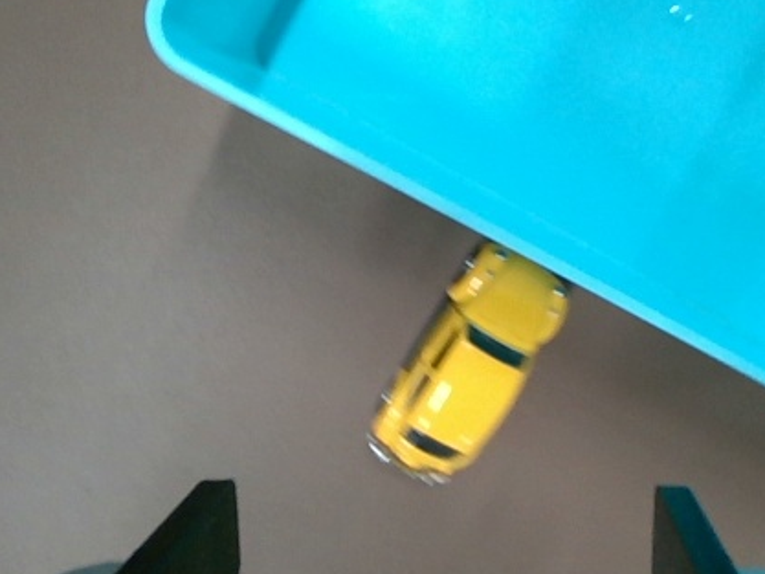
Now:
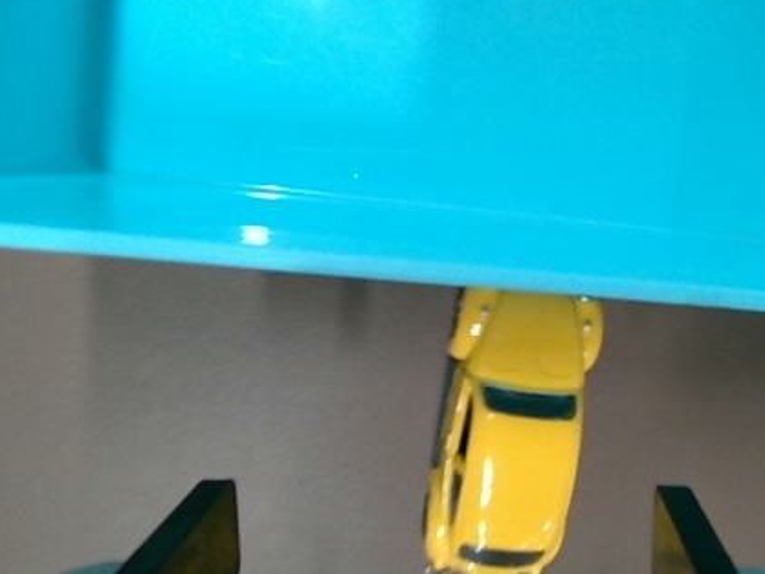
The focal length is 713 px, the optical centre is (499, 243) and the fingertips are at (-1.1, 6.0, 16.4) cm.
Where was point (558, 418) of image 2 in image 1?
[510, 365]
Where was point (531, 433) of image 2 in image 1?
[489, 368]
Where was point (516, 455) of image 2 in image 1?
[474, 380]
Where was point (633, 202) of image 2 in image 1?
[617, 240]
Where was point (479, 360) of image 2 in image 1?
[471, 306]
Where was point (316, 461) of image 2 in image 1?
[320, 330]
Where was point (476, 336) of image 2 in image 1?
[474, 289]
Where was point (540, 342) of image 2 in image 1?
[516, 310]
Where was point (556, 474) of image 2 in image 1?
[495, 403]
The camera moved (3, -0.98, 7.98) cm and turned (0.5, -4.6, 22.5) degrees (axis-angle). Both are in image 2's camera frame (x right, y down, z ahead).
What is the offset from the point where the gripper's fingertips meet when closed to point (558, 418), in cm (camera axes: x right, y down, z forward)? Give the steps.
Match in image 1: (510, 365)
Lens distortion: small
Without the rotation = (510, 365) rotated by (-0.5, 4.6, -22.5) degrees = (614, 347)
Shift in y = 347 - 418 = -71 px
Pixels from centre = 347 - 243 = 104 px
Depth = (focal length × move down - pixels from centre × move ahead) / shift = (713 × (-0.98) - 104 × 7.98) / (-71) = (-698.74 - 829.92) / (-71) = -1528.66 / (-71) = 21.5 cm
Right of the camera = (x - centre x) × depth / focal length = (558 - 499) × 21.5 / 713 = 1.8 cm
Down from the camera = (y - centre y) × depth / focal length = (418 - 243) × 21.5 / 713 = 5.3 cm
Offset = (right, down, depth) - fingertips = (1.8, 5.3, 21.5) - (-1.1, 6.0, 16.4) = (2.9, -0.7, 5.1) cm
Would the fingertips close on that exact spot? no
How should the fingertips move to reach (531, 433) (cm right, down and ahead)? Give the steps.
Match in image 1: (489, 368)
Lens distortion: small
Without the rotation = (489, 368) rotated by (-0.5, 4.6, -22.5) degrees = (595, 358)
Shift in y = 358 - 433 = -75 px
Pixels from centre = 358 - 243 = 115 px
Depth = (focal length × move down - pixels from centre × move ahead) / shift = (713 × (-0.98) - 115 × 7.98) / (-75) = (-698.74 - 917.7) / (-75) = -1616.44 / (-75) = 21.6 cm
Right of the camera = (x - centre x) × depth / focal length = (531 - 499) × 21.6 / 713 = 1.0 cm
Down from the camera = (y - centre y) × depth / focal length = (433 - 243) × 21.6 / 713 = 5.8 cm
Offset = (right, down, depth) - fingertips = (1.0, 5.8, 21.6) - (-1.1, 6.0, 16.4) = (2.1, -0.2, 5.2) cm
Would the fingertips close on that exact spot? no
